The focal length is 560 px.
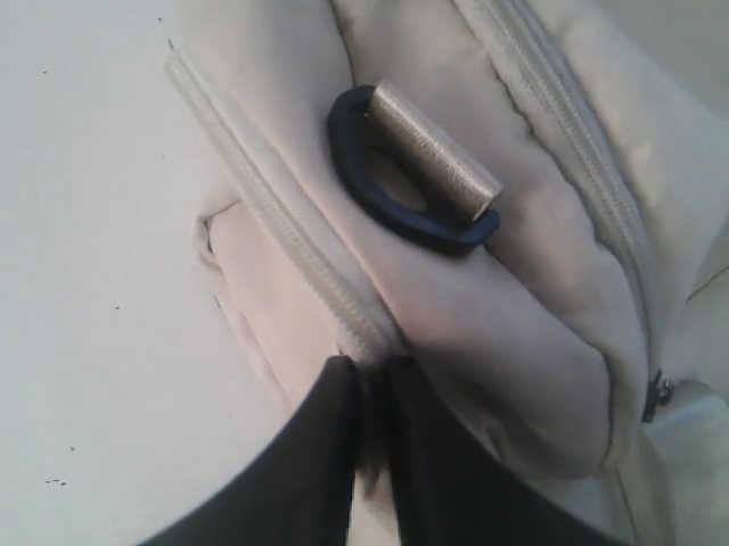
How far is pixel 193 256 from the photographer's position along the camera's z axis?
1.006 feet

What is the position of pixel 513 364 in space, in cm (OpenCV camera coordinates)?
(3.1, 2.4, 11.8)

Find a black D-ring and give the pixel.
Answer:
[398, 193]

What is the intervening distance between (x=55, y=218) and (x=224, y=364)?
117 mm

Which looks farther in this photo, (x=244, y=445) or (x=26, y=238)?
(x=26, y=238)

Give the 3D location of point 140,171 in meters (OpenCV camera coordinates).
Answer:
(-0.122, -0.042, 0.310)

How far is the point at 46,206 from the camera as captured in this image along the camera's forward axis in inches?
11.69

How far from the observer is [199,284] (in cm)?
30.5

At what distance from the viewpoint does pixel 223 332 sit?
0.302 m

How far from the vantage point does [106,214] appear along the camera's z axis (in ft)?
0.991

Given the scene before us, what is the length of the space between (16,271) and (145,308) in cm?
6.5

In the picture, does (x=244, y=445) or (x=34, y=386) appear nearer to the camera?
(x=244, y=445)

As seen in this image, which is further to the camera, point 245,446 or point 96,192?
point 96,192

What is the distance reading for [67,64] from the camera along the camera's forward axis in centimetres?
31.3

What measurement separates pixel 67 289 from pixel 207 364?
0.266 feet

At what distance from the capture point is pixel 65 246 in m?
0.295

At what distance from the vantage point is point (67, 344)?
0.938 feet

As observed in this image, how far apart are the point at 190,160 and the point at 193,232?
45 millimetres
